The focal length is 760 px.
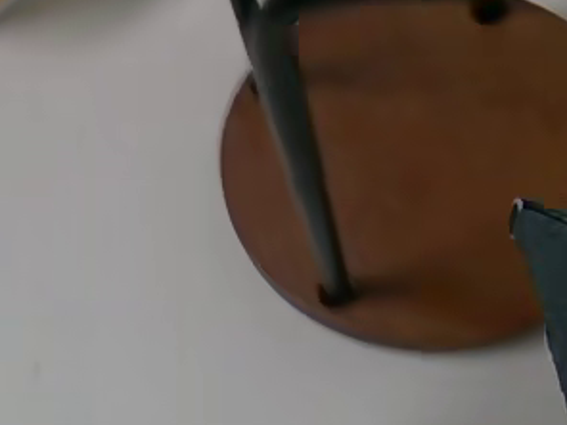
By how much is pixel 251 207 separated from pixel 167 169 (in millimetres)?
31

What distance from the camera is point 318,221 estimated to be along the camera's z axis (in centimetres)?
15.7

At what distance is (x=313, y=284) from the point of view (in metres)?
0.196

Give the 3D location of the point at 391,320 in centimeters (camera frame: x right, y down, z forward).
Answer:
(2.5, 2.5, 19.0)

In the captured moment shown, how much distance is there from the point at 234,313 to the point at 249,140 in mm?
49

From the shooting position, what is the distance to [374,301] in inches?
7.57

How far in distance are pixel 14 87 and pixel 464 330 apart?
159 mm

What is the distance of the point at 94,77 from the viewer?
24.0 centimetres

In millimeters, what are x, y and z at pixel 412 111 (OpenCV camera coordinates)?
(34, -27, 210)

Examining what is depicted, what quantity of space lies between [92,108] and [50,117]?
15 millimetres

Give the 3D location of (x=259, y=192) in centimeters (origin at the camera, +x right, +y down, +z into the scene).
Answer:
(-0.7, -0.6, 20.8)

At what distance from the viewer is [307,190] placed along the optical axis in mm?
146

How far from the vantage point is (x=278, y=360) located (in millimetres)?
195

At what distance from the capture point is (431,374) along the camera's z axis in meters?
0.187

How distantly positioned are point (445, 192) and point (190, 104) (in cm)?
8.0

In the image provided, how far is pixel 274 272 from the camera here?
19.9 centimetres

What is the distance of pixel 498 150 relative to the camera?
0.202m
